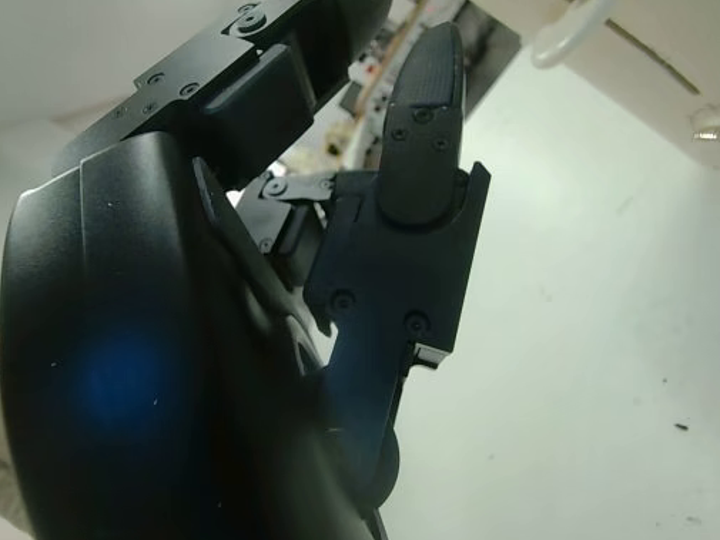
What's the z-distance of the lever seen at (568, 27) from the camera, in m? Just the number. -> 0.148
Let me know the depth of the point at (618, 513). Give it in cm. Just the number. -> 19.1
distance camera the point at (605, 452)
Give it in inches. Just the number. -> 8.3
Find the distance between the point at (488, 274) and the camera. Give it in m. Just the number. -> 0.388
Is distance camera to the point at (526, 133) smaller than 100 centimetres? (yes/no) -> yes
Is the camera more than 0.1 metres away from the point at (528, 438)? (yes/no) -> yes
